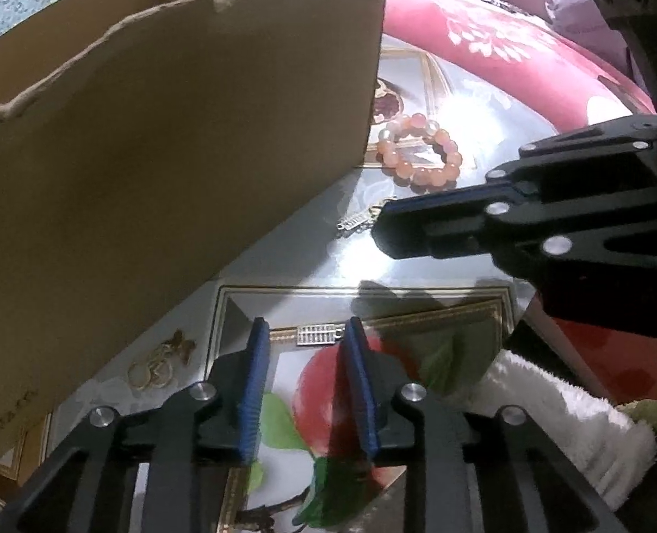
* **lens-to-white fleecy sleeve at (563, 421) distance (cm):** 11.4
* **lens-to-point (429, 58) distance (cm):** 22.7
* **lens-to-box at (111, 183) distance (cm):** 7.2
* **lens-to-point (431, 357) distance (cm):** 12.8
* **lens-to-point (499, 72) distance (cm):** 22.1
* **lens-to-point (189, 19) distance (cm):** 5.8
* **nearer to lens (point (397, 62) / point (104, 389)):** point (104, 389)
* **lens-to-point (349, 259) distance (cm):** 14.8
